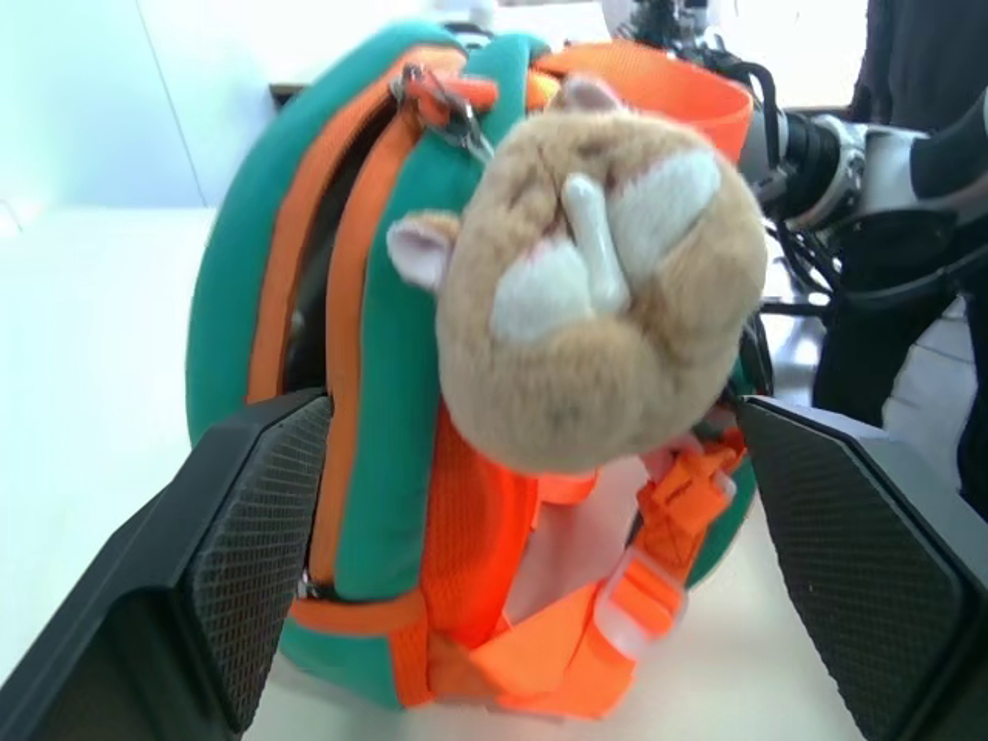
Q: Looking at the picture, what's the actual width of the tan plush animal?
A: The tan plush animal: about 7.0 cm.
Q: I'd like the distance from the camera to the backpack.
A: Estimated at 16.8 cm.
